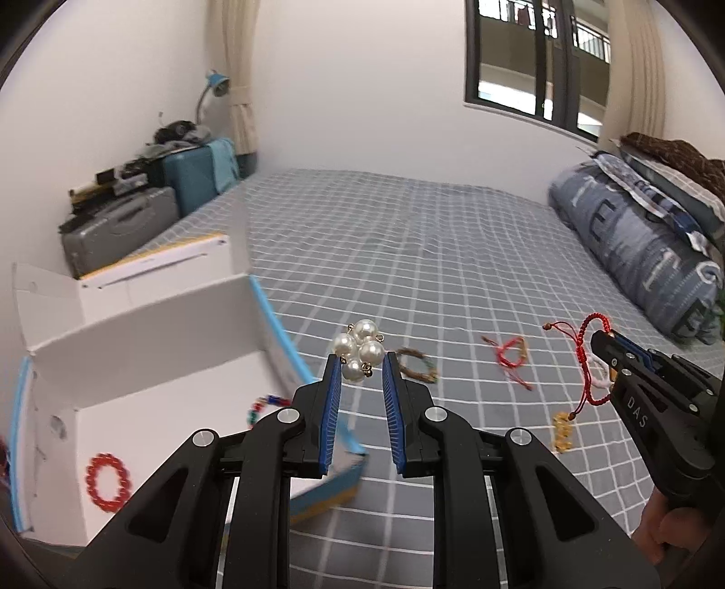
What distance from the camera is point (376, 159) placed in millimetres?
1127

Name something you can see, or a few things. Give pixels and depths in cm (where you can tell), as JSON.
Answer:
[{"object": "red bead bracelet", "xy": [108, 475]}, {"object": "open white box", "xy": [150, 344], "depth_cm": 25.4}]

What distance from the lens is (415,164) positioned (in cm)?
110.6

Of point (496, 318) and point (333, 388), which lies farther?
point (496, 318)

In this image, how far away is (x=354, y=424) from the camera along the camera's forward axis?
0.924ft

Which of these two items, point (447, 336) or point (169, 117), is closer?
point (447, 336)

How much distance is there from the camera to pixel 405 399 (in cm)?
8.7

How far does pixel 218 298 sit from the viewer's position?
283 millimetres

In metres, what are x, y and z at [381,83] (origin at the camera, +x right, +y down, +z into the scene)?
(0.088, -0.919, 0.934)

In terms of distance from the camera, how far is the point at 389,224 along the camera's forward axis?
2.722 ft

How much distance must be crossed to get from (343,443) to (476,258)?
629 mm

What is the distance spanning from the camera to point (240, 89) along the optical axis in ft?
3.014

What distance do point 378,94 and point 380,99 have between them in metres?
0.027

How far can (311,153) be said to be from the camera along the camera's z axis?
1163mm

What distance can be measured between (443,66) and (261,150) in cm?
94.7

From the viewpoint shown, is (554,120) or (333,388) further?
(554,120)

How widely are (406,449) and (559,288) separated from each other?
0.701 m

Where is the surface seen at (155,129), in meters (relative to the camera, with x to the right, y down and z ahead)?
(-0.889, -0.725, 0.788)
